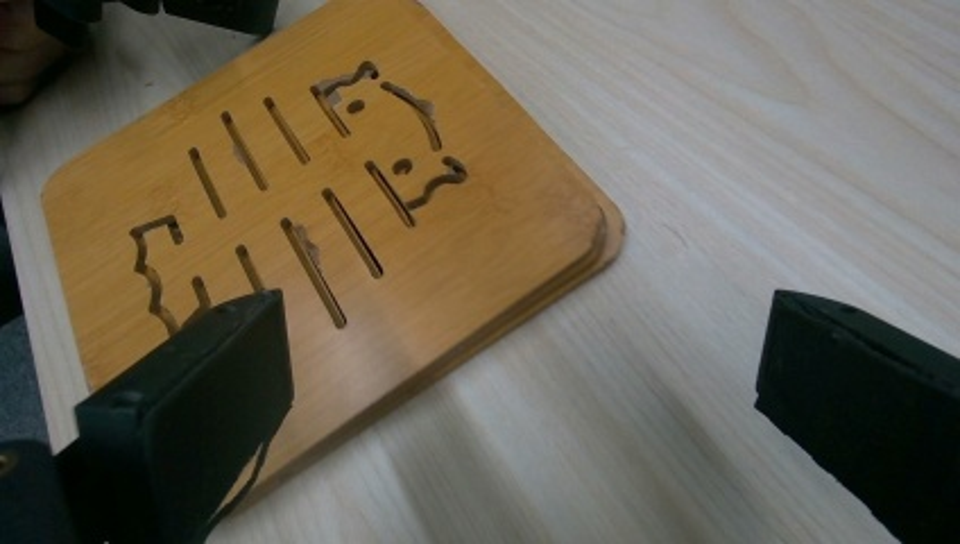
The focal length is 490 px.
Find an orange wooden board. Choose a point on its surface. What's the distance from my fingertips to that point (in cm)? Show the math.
Where the fingertips would meet: pixel (518, 300), depth: about 11.2 cm
Orange wooden board: pixel (347, 177), depth: about 14.4 cm
Forward = object depth - fingertip depth = 14.4 - 11.2 = 3.2 cm
Right of the fingertips: about -4.7 cm
Down from the fingertips: about -3.4 cm
Distance = sqrt(forward^2 + right^2 + down^2) = sqrt(3.2^2 + (-4.7)^2 + (-3.4)^2) = 6.6 cm
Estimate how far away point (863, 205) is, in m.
0.129
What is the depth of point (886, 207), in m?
0.128
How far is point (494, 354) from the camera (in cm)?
12.8
